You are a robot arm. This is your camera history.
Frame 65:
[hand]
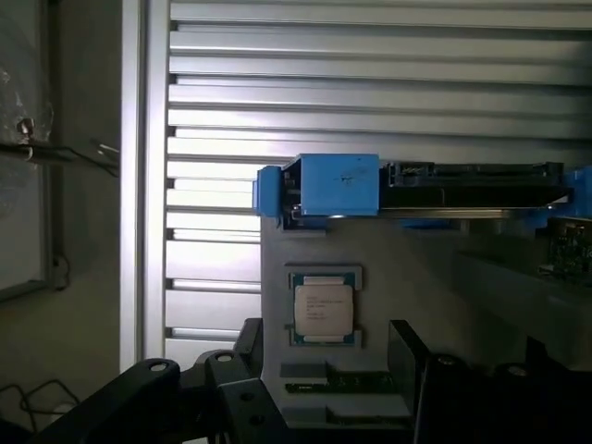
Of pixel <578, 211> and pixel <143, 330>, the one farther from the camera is pixel <143, 330>.
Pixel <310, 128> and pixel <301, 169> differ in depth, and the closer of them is pixel <301, 169>.
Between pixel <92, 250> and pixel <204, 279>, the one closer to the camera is pixel <204, 279>.
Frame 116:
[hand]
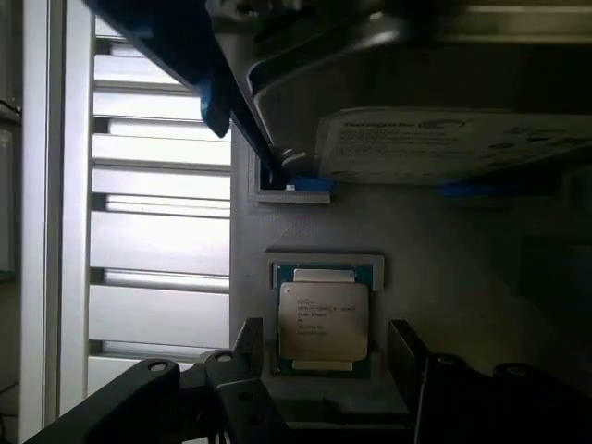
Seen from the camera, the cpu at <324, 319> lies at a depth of 170mm.
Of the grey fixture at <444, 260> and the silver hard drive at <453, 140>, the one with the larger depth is the grey fixture.
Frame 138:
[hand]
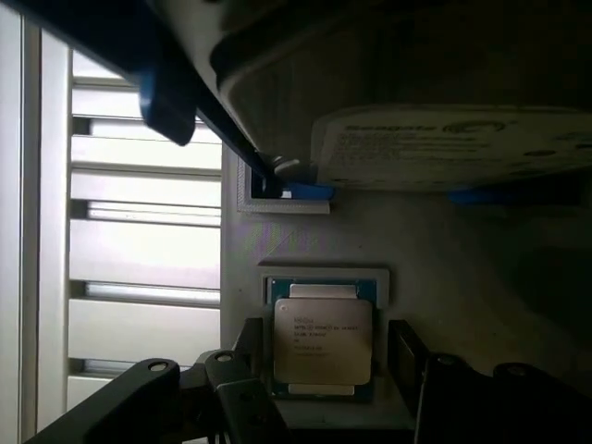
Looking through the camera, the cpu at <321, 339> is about 154mm away.
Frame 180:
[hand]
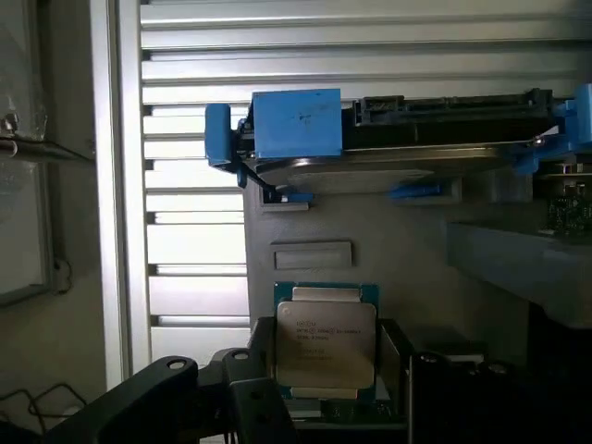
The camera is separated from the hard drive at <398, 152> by 112mm.
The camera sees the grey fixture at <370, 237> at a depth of 260mm.
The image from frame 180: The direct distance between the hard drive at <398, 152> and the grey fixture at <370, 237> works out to 152mm.
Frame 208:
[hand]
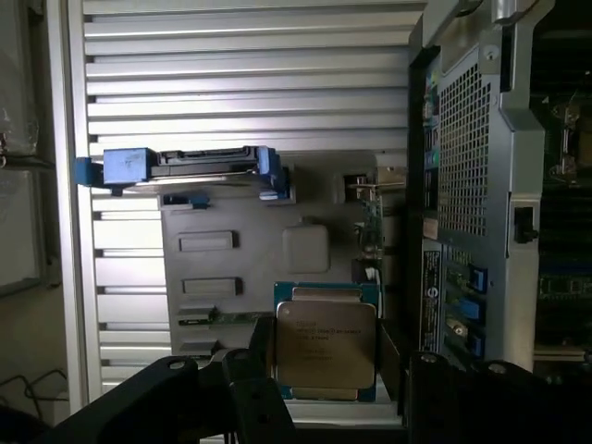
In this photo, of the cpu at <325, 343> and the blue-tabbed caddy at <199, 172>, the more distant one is the blue-tabbed caddy.
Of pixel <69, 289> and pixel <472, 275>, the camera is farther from pixel <69, 289>.
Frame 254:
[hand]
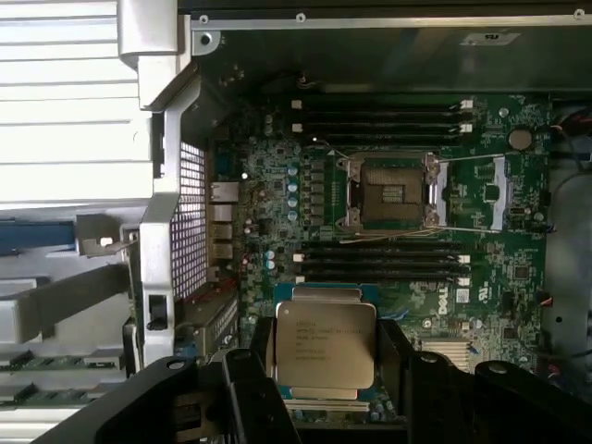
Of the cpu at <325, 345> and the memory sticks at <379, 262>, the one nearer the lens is the cpu.
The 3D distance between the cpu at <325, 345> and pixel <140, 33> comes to 181mm.
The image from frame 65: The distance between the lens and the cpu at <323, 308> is 263mm.
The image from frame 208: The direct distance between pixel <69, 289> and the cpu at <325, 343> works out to 354mm.
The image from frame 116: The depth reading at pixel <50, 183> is 192mm.
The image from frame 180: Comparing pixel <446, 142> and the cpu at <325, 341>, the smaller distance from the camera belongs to pixel <446, 142>.
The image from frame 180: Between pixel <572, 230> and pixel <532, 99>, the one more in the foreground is pixel <532, 99>.
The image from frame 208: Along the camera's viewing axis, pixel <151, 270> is 378mm out.
